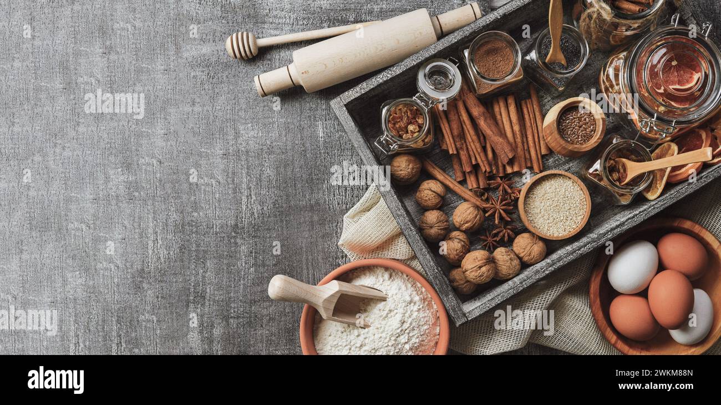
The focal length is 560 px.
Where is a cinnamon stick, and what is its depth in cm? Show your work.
Position in the image: (487, 125)
Edge pixels: (461, 86), (509, 159)
Size in pixels = √((509 − 461)² + (159 − 86)²) = 87 px
Real size ≈ 9.5 cm
Depth = focal length × real size ÷ size in pixels = 560 × 9.5 ÷ 87 = 61.1 cm
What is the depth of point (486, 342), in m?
0.617
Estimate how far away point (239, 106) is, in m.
0.666
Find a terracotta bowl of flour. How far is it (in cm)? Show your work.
Position in the image: (389, 265)
Edge pixels: (303, 308), (440, 300)
Size in pixels = √((440 − 303)² + (308 − 300)²) = 137 px
Real size ≈ 14.4 cm
Depth = focal length × real size ÷ size in pixels = 560 × 14.4 ÷ 137 = 58.9 cm
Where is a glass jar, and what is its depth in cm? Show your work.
Position in the image: (420, 105)
Edge pixels: (384, 155), (451, 63)
Size in pixels = √((451 − 384)² + (155 − 63)²) = 114 px
Real size ≈ 12.3 cm
Depth = focal length × real size ÷ size in pixels = 560 × 12.3 ÷ 114 = 60.4 cm
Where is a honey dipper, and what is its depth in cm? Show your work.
Position in the image: (252, 44)
Edge pixels: (226, 48), (375, 21)
Size in pixels = √((375 − 226)² + (48 − 21)²) = 151 px
Real size ≈ 17.8 cm
Depth = focal length × real size ÷ size in pixels = 560 × 17.8 ÷ 151 = 66.0 cm
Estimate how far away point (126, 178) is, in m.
0.673
